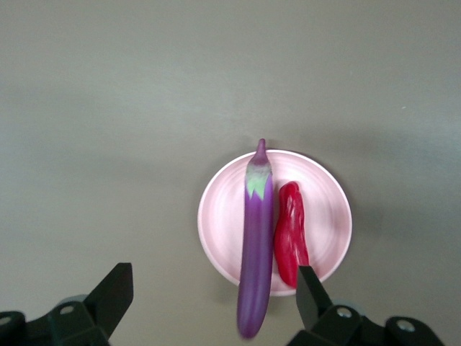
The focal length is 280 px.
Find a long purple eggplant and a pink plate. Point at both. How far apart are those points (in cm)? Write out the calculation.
Long purple eggplant: at (258, 227), depth: about 33.5 cm
Pink plate: at (328, 219), depth: about 36.4 cm
Offset in the image plane: about 9.5 cm
Depth offset = 36.4 - 33.5 = 2.9 cm
Straight-line distance = sqrt(offset in the image plane^2 + depth offset^2) = sqrt(9.5^2 + 2.9^2) = 9.9 cm
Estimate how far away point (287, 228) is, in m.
0.35
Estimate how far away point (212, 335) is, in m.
0.44
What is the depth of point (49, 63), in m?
0.41
